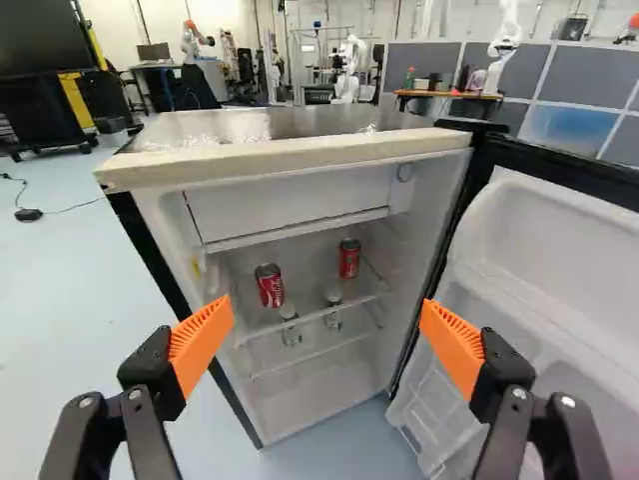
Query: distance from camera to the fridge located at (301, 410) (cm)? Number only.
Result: 74.8
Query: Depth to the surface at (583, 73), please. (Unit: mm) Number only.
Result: 2309
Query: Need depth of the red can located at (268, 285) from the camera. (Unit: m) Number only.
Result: 0.540
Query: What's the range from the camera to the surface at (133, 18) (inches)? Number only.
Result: 179.8
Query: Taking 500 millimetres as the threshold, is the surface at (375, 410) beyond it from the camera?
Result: Yep.
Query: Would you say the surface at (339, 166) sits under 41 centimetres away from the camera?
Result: Yep.
